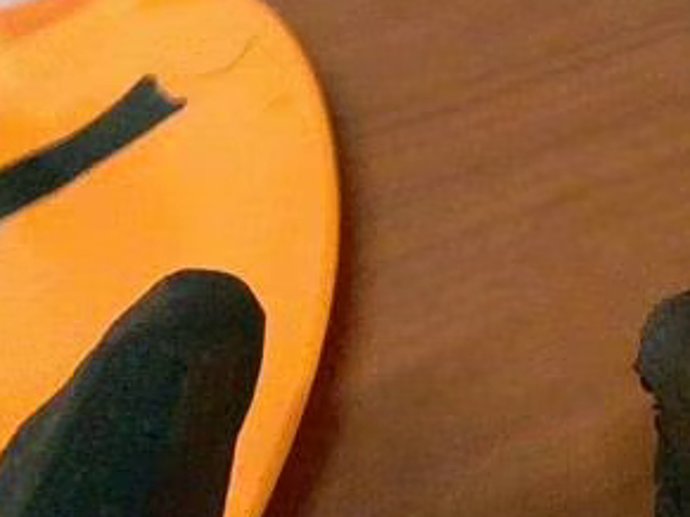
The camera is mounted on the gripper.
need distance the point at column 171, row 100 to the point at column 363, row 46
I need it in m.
0.051 meters
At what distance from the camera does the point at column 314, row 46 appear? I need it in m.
0.240 meters
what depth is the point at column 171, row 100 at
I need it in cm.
21.9 centimeters
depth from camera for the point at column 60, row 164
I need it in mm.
214 millimeters
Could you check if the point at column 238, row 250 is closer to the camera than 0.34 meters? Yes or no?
yes
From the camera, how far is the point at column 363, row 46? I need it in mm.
237 millimeters
